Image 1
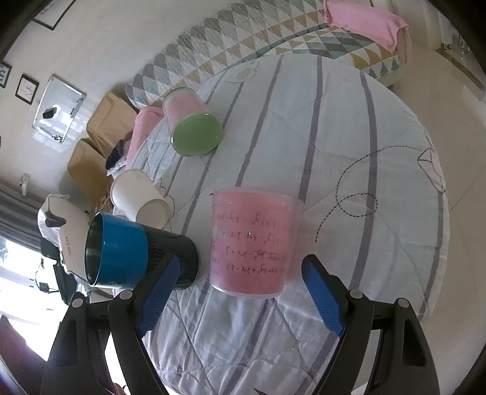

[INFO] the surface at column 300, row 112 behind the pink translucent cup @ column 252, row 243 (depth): 73 mm
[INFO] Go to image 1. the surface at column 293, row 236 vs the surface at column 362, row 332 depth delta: 76 mm
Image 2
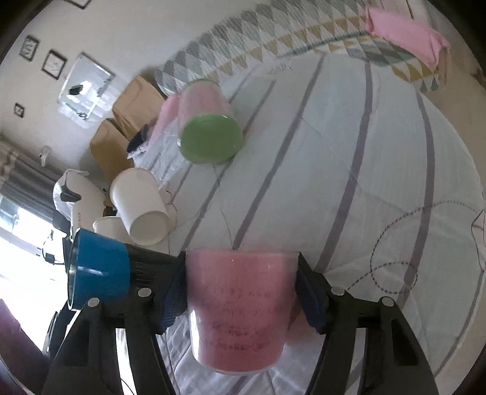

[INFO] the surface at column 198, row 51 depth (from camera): 823 mm
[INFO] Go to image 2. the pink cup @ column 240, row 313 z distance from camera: 73 mm
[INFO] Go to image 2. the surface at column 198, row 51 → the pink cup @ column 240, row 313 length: 1269 mm
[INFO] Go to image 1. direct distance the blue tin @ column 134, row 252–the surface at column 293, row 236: 118 mm
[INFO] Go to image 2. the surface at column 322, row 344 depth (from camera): 82 mm
